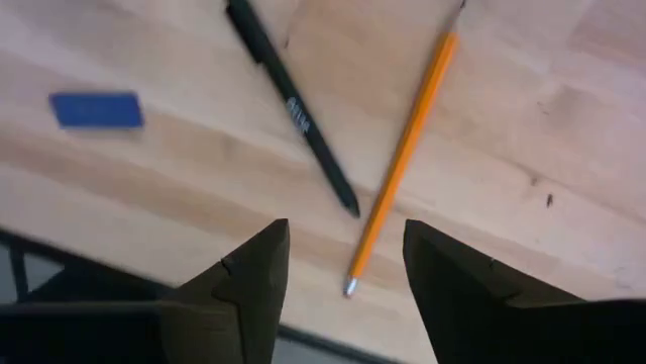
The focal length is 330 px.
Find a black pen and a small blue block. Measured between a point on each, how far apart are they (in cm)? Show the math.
Black pen: at (293, 111), depth ≈ 17.3 cm
Small blue block: at (96, 109), depth ≈ 19.2 cm
Gap in the image plane ≈ 11.8 cm
Depth gap = 19.2 − 17.3 = 1.9 cm
Total distance = √(gap in the image plane² + depth gap²) = √(11.8² + 1.9²) = 12.0 cm
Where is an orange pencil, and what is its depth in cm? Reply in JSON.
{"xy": [405, 152], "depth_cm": 18.2}
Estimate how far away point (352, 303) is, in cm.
24.6
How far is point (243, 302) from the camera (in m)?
0.059
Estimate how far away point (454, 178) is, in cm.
18.9
